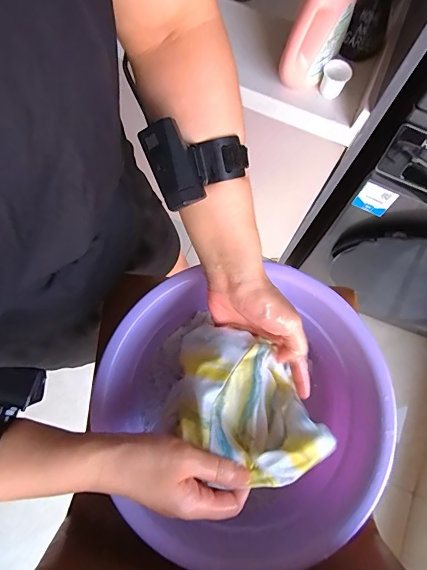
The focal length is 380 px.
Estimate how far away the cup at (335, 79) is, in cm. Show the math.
Endpoints: (345, 61), (321, 95)
Actual size: about 7.1 cm
Size in pixels = sqrt((345 - 321)^2 + (95 - 61)^2) = 42 px
Depth = focal length * actual size / size in pixels = 380 * 7.1 / 42 = 64.2 cm
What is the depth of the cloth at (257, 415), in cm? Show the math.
Endpoints: (185, 335), (296, 481)
Actual size: about 18.0 cm
Size in pixels = sqrt((296 - 185)^2 + (481 - 335)^2) = 183 px
Depth = focal length * actual size / size in pixels = 380 * 18.0 / 183 = 37.4 cm
